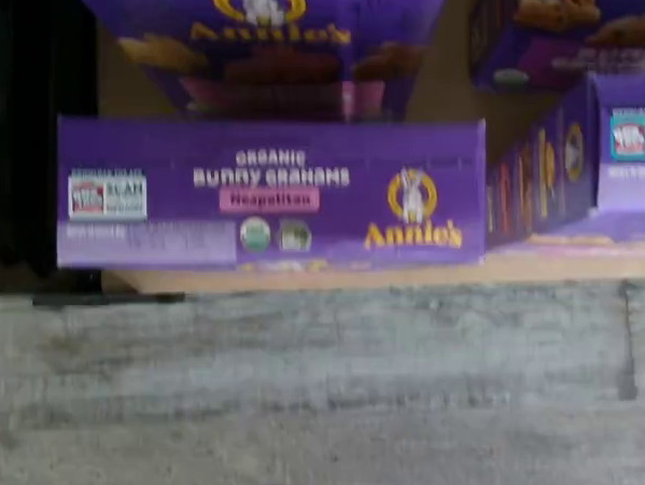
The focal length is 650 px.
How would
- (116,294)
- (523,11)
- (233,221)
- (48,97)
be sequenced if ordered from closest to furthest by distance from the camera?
(233,221) < (523,11) < (48,97) < (116,294)

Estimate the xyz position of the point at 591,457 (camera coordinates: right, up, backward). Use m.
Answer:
(0.189, -0.150, -0.452)

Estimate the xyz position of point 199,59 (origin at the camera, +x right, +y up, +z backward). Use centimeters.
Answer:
(-5.6, 8.3, -30.1)

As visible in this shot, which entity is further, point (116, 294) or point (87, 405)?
point (87, 405)

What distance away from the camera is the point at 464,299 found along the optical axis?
1.544 feet

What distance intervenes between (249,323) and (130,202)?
11.03 inches

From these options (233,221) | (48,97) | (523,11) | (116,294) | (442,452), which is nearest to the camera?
(233,221)

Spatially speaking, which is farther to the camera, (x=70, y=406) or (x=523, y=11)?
(x=70, y=406)

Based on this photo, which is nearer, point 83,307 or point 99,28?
point 99,28

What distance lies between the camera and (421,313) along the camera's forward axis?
47.1cm

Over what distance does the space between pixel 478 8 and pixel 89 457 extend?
40.2cm

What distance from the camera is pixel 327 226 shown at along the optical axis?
0.671 ft

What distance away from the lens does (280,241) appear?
205 millimetres

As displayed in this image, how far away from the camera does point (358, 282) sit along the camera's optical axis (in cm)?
40.7

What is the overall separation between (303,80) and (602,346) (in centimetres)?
29.4

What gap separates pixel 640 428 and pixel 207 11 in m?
0.40

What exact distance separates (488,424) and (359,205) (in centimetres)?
30.9

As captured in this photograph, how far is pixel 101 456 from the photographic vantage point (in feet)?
1.55

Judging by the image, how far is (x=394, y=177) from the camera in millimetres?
206

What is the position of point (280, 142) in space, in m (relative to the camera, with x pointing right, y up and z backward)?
(-0.013, 0.032, -0.208)

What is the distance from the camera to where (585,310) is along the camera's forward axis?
1.523 ft

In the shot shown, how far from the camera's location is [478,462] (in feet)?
1.50

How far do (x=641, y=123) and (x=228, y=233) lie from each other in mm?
135
